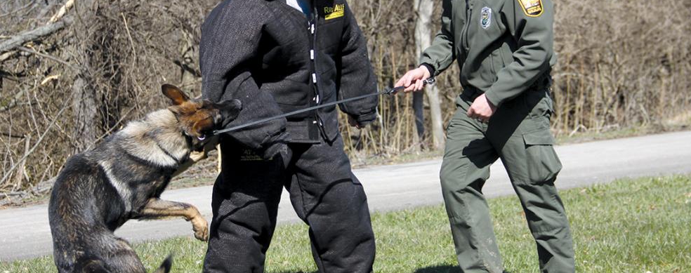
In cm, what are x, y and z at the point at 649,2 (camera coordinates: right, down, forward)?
(585, -258, 3195)

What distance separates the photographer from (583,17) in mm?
29753

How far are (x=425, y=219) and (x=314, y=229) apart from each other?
568 cm

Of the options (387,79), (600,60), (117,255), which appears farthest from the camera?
(600,60)

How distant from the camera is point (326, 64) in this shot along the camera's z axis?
29.6ft

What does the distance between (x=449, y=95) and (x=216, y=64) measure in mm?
19974

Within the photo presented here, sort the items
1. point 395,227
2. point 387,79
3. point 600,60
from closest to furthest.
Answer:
point 395,227, point 387,79, point 600,60

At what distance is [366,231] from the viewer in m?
9.21

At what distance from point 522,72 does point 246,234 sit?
1655 millimetres

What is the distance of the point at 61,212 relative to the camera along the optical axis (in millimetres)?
7973

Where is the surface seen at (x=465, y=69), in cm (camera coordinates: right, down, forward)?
(66, -37, 909)

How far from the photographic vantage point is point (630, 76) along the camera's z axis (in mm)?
31920

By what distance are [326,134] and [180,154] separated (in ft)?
2.83

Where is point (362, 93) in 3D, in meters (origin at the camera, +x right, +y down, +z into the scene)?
(0.10, -0.24, 9.44)

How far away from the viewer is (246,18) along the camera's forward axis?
8165 millimetres

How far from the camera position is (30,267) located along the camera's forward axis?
1173 centimetres

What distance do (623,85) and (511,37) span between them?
23491 millimetres

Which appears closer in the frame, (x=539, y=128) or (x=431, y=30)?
(x=539, y=128)

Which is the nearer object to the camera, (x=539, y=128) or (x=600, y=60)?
(x=539, y=128)

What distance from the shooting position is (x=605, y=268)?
10853 millimetres

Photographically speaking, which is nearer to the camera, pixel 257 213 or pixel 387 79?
pixel 257 213

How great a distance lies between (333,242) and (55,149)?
11.7m

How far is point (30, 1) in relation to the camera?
19.8 meters
